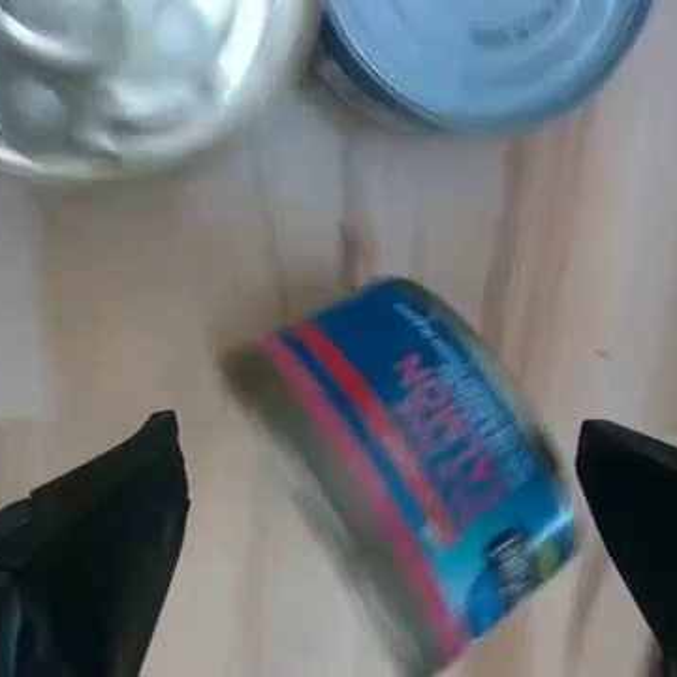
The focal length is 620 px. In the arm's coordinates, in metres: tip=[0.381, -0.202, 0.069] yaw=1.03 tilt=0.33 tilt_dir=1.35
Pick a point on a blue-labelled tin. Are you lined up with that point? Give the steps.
Blue-labelled tin: pixel (377, 388)
Where the gripper would land: (401, 445)
Error right in the picture ≈ -0.002 m
Error up in the picture ≈ 0.008 m
Picture right, in the arm's axes = (cos(yaw), sin(yaw)) = (cos(1.03), sin(1.03)) = (0.515, 0.857)
Picture up, in the arm's axes = (-sin(yaw), cos(yaw)) = (-0.857, 0.515)
Move = error right × picture right + error up × picture up = -0.002 × (0.515, 0.857) + 0.008 × (-0.857, 0.515) = (-0.008, 0.002) m
Goal = tip + move = (0.381, -0.202) + (-0.008, 0.002) = (0.373, -0.200) m
Distance to move = √((-0.008)² + 0.002²) = 0.008 m
Lined up (within 0.02 m)? 0.008 < 0.02, so yes
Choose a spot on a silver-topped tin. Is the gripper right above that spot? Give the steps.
Silver-topped tin: pixel (59, 91)
Where the gripper would land: (401, 445)
Error right in the picture ≈ -0.053 m
Error up in the picture ≈ 0.061 m
Picture right, in the arm's axes = (cos(yaw), sin(yaw)) = (cos(1.03), sin(1.03)) = (0.515, 0.857)
Picture up, in the arm's axes = (-sin(yaw), cos(yaw)) = (-0.857, 0.515)
Move = error right × picture right + error up × picture up = -0.053 × (0.515, 0.857) + 0.061 × (-0.857, 0.515) = (-0.080, -0.014) m
Goal = tip + move = (0.381, -0.202) + (-0.080, -0.014) = (0.301, -0.216) m
Distance to move = √((-0.080)² + (-0.014)²) = 0.081 m
Lined up (within 0.02 m)? 0.081 ≥ 0.02, so no
